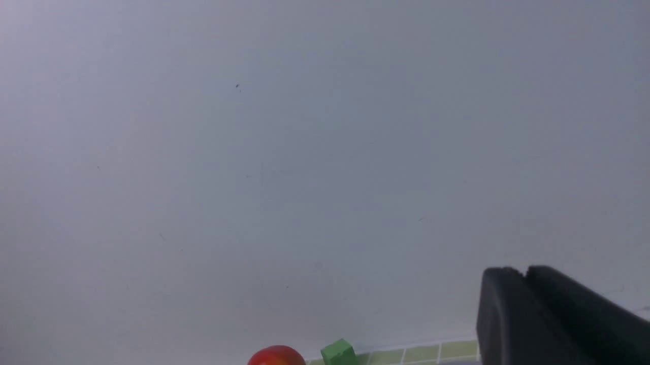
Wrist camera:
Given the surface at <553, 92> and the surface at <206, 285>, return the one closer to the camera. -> the surface at <553, 92>
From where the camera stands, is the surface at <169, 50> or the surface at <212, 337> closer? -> The surface at <169, 50> is nearer the lens.
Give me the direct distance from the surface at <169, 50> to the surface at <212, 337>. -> About 16.9 in.
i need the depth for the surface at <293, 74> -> Roughly 21.3 in from the viewpoint.
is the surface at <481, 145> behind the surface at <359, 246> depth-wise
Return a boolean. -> false
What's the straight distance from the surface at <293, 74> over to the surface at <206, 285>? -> Just about 13.6 in.
